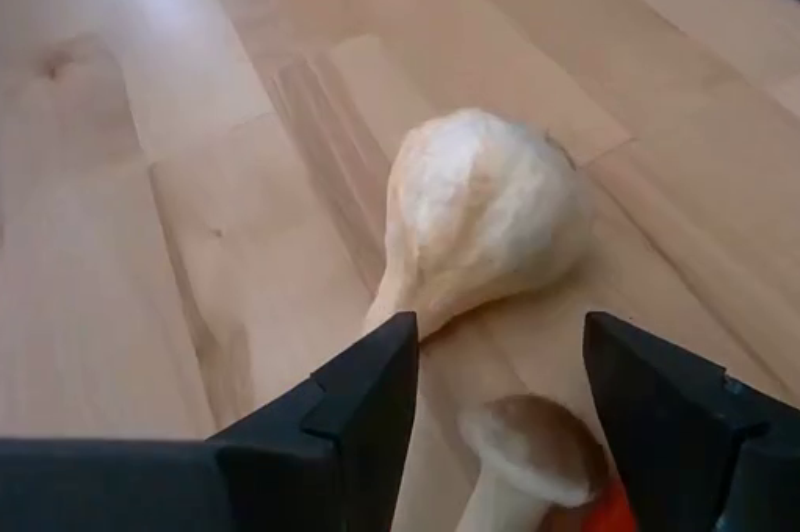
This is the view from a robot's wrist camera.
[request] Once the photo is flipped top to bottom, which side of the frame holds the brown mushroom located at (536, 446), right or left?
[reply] right
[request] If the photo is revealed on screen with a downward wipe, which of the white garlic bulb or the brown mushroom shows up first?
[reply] the white garlic bulb
